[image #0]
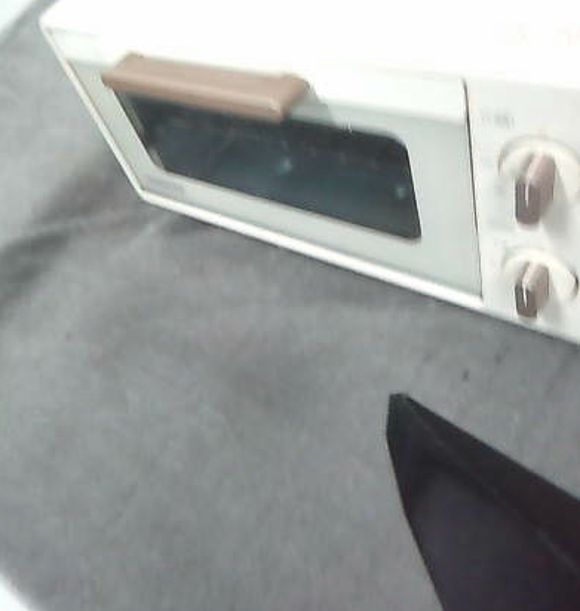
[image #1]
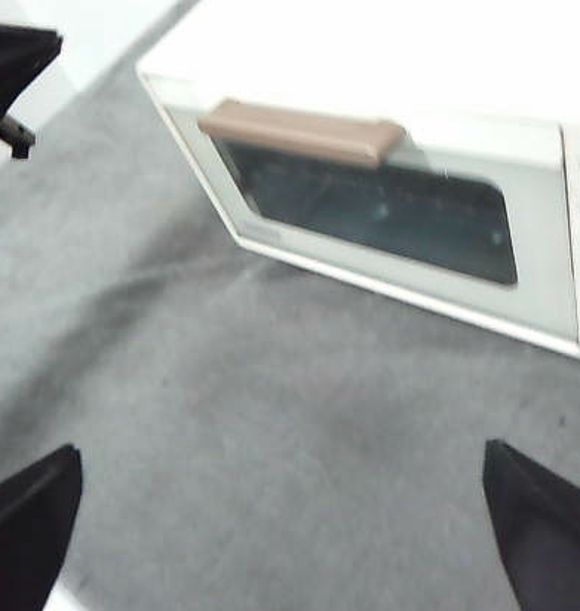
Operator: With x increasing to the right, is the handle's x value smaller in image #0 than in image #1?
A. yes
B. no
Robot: A.
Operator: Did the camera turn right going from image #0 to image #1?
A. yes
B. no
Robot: B.
